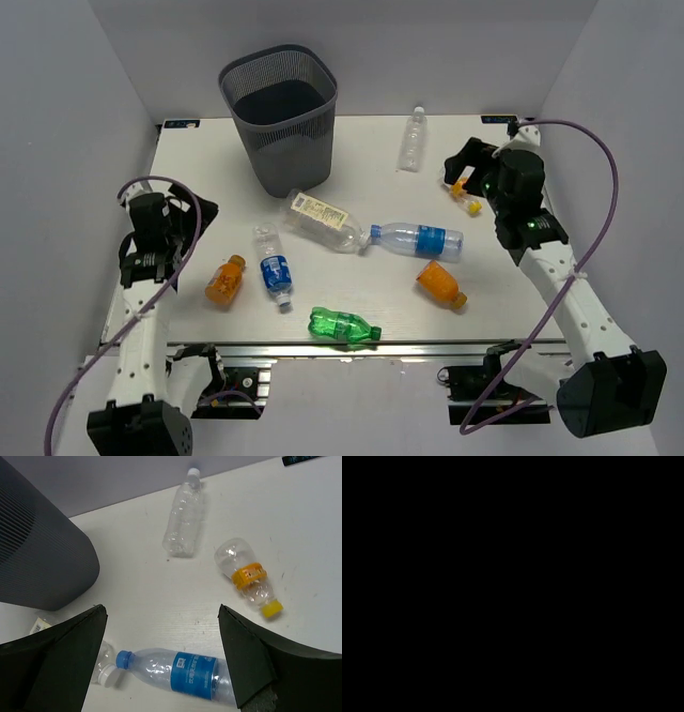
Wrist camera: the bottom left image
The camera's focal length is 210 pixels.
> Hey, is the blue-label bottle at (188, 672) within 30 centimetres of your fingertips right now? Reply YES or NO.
YES
